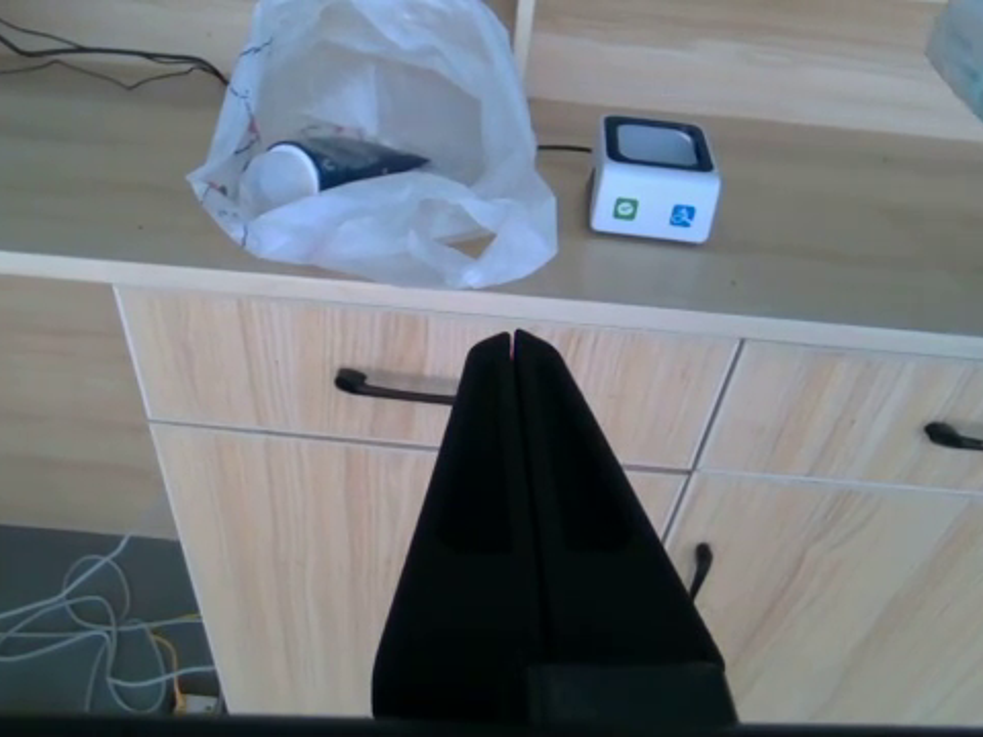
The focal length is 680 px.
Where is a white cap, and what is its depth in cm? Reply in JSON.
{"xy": [281, 177], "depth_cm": 50.3}
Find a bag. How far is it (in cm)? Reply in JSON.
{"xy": [390, 72], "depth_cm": 64.5}
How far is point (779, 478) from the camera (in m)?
0.564
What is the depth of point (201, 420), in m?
0.548
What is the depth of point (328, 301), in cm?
47.5
